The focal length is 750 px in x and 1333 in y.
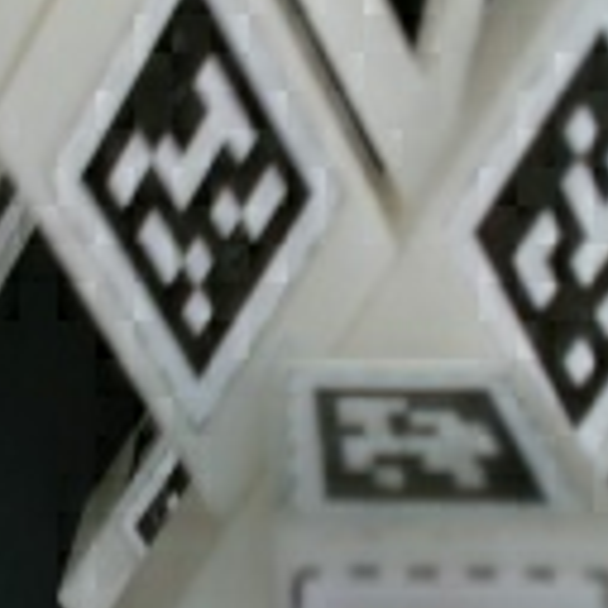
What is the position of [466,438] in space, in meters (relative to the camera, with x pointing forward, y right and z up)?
(0.065, 0.014, -0.007)

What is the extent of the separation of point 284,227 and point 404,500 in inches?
1.28

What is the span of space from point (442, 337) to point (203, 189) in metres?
0.031

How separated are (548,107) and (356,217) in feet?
0.076

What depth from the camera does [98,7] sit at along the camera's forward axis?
86mm

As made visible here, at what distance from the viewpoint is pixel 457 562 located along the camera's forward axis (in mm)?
60

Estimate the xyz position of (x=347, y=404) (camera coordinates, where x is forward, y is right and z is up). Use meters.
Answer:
(0.070, 0.004, -0.005)

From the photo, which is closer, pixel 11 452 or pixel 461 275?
pixel 461 275

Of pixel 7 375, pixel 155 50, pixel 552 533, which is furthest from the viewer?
pixel 7 375

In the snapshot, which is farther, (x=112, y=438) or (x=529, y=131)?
(x=112, y=438)

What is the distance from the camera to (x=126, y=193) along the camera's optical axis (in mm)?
89

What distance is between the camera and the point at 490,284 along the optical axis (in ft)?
0.301

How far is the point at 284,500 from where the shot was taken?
6.3 centimetres

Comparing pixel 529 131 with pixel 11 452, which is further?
pixel 11 452

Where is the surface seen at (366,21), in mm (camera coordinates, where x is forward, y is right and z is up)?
(91, 7, 19)

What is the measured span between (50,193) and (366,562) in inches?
1.92

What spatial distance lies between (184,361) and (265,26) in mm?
24

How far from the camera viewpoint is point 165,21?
0.087m

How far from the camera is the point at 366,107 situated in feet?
0.304

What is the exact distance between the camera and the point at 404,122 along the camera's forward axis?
9.3 cm

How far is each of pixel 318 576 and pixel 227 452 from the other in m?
0.035

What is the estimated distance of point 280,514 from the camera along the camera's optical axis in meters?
0.062

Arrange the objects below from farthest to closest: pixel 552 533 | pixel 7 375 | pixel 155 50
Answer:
pixel 7 375, pixel 155 50, pixel 552 533
